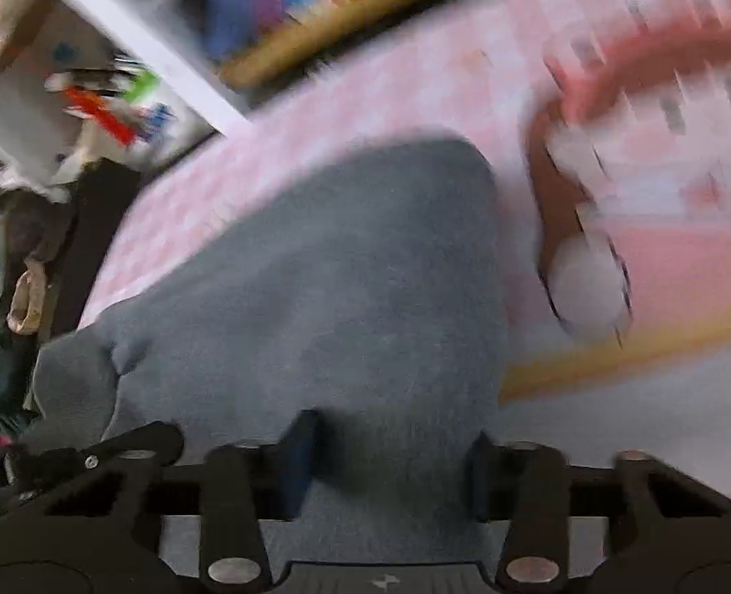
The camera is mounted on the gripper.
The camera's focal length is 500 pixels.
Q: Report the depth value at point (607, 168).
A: Close to 213 millimeters.
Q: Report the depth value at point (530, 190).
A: Close to 235 millimeters.
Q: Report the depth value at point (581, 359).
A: Close to 179 millimeters.
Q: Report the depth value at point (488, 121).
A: Close to 280 millimeters.
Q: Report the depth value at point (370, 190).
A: Close to 166 millimeters.
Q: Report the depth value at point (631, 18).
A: Close to 253 millimeters.
